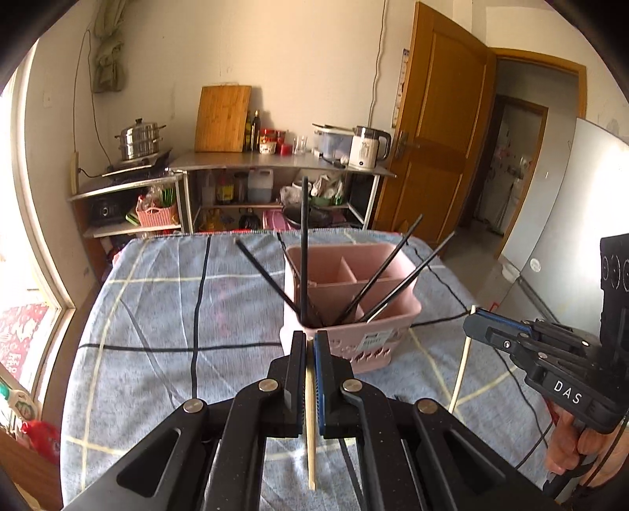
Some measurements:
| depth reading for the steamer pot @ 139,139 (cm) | 86.7 |
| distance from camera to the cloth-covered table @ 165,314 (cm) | 32.7 |
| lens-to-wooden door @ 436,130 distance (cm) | 117.3 |
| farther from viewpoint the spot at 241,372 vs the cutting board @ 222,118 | cutting board @ 222,118 |
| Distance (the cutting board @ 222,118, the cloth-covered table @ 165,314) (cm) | 133.3 |
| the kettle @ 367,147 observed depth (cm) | 110.0 |
